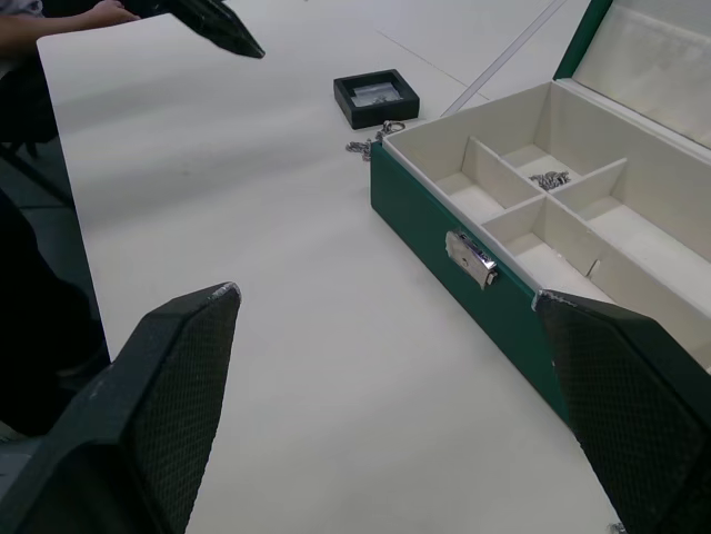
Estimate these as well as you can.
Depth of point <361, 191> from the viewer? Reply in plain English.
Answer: The camera is 33.9 centimetres from point <361, 191>.
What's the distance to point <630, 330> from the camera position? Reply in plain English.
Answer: Roughly 7.3 centimetres from the viewpoint.
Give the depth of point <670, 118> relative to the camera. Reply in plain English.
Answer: Looks like 28.6 centimetres.
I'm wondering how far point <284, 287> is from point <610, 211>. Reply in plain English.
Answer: My estimate is 23.8 centimetres.
